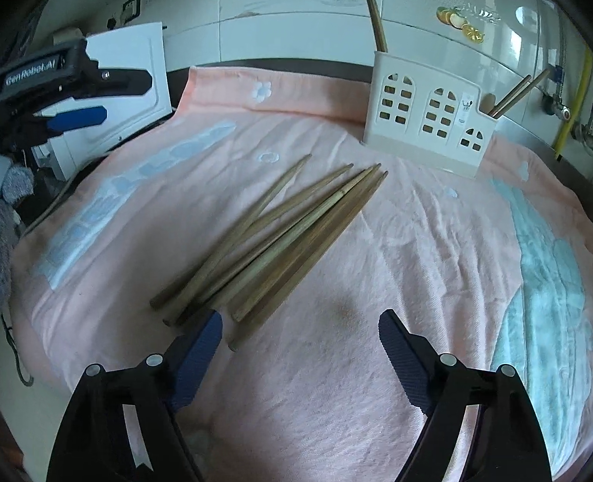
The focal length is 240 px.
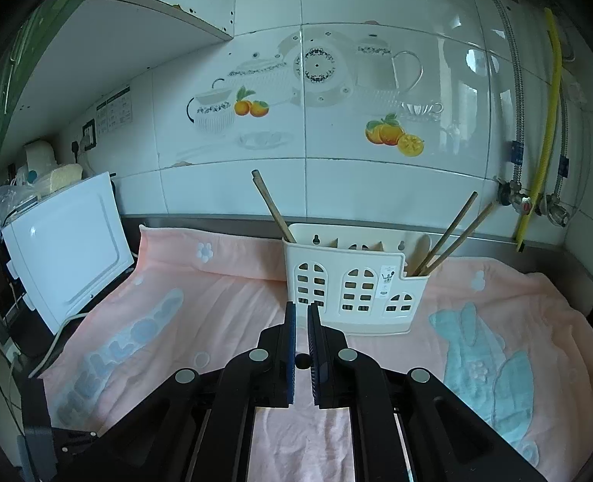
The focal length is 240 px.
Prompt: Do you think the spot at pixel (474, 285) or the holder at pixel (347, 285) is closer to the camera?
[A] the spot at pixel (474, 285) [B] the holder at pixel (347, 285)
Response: B

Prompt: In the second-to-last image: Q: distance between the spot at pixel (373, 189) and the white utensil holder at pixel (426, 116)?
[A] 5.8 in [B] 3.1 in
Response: A

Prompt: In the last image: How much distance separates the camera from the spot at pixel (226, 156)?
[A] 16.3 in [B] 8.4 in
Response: A

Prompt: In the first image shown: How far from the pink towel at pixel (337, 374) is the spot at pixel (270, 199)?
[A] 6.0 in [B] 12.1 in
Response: A

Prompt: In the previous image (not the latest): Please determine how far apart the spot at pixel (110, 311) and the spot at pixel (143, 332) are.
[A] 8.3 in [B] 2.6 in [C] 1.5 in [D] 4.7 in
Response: C

